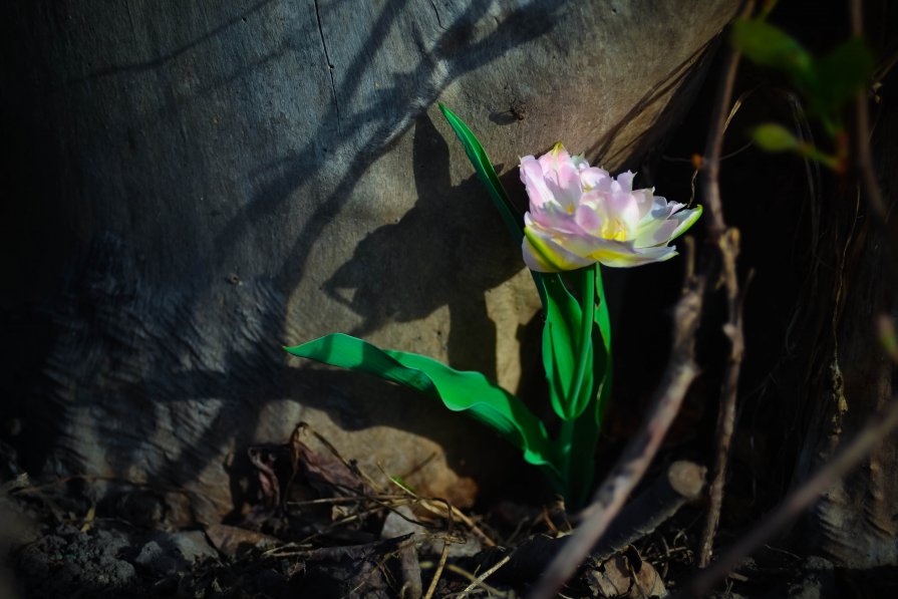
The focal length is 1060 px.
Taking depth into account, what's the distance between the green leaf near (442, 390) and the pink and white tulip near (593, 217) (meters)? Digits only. 0.147
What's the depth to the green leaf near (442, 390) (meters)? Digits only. 0.612
